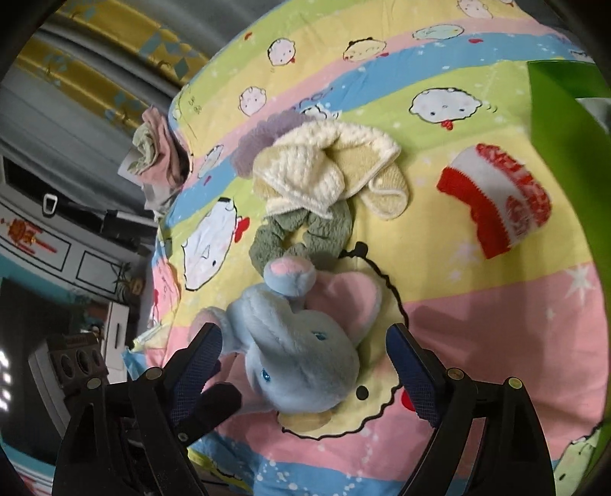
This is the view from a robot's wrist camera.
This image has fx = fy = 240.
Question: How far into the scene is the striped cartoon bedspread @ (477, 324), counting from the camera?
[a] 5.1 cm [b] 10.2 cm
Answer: b

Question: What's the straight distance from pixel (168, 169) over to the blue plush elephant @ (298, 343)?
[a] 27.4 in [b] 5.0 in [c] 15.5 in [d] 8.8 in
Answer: a

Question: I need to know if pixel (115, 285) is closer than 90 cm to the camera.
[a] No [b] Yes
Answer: a

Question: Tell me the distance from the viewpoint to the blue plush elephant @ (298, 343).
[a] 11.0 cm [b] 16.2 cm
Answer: a

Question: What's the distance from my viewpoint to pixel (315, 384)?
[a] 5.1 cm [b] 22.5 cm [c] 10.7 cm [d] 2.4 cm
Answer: c

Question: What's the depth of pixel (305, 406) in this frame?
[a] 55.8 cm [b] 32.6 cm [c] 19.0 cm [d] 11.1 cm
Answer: d

